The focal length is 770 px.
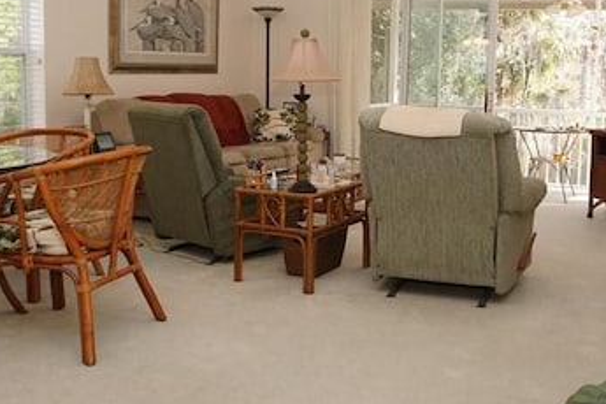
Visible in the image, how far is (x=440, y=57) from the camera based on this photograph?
7514mm

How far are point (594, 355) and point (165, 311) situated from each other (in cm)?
192

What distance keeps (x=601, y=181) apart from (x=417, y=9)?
2.66 m

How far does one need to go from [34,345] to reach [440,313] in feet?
5.81

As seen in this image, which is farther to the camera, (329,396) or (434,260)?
(434,260)

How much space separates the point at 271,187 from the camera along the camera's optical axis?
13.9 ft

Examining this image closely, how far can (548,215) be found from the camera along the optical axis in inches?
247

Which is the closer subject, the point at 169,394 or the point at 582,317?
the point at 169,394

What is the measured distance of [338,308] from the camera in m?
3.72

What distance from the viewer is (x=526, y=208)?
3.57 metres

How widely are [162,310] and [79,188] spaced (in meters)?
0.81

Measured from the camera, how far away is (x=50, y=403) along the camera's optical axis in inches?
107

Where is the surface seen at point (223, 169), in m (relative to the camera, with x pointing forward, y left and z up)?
(4.41, 0.44, 0.19)

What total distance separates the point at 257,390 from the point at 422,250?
4.18 ft

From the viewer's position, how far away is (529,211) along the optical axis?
12.3 ft

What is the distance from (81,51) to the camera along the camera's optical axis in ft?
19.7

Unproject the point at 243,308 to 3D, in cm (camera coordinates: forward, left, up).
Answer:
(373, 28, -50)

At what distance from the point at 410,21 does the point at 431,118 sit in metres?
4.44

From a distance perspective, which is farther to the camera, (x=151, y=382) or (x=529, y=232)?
(x=529, y=232)

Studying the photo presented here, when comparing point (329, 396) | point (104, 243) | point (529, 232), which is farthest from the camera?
point (529, 232)

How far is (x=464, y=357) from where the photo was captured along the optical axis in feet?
10.1

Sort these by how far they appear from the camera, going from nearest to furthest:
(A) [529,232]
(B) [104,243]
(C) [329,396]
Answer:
1. (C) [329,396]
2. (B) [104,243]
3. (A) [529,232]

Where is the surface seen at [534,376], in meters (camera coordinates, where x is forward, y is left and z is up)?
(2.85, -0.87, -0.66)
